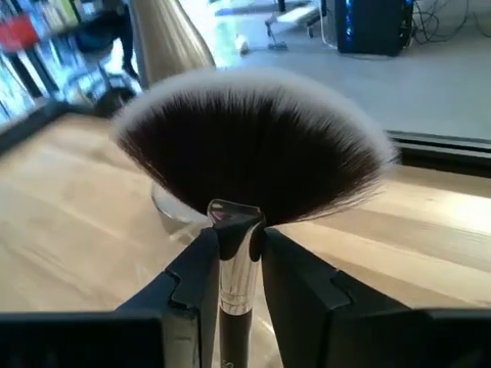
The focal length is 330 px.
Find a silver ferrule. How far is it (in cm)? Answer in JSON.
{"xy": [237, 219], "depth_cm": 10.5}
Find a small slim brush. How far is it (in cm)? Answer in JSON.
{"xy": [258, 146], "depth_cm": 9.7}
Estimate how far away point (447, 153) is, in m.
0.284
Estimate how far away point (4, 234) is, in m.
0.388
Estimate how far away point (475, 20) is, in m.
2.389
